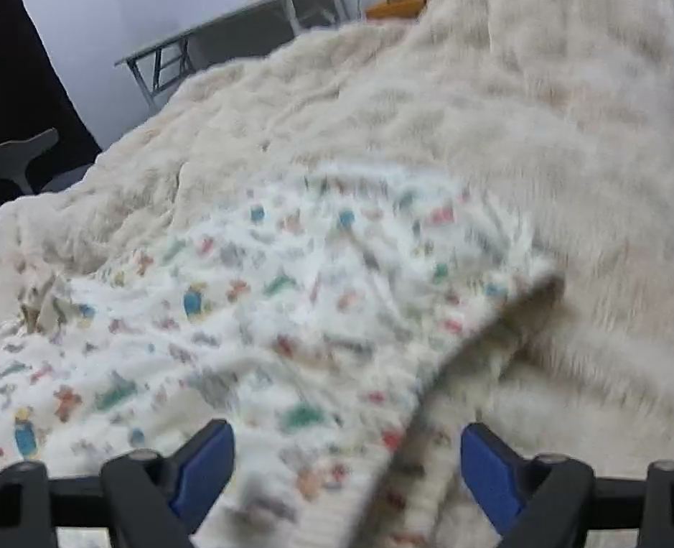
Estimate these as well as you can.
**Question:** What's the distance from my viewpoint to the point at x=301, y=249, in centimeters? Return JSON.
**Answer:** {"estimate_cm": 36.0}

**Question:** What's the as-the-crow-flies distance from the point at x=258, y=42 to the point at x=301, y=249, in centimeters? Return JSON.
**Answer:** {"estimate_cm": 202.9}

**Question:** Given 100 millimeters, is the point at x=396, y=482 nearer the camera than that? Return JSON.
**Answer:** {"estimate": false}

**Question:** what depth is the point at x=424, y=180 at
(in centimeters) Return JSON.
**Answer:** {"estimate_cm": 39.4}

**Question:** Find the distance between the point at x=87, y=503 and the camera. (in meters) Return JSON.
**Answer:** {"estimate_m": 0.081}

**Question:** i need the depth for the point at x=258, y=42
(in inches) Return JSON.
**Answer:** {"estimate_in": 83.2}

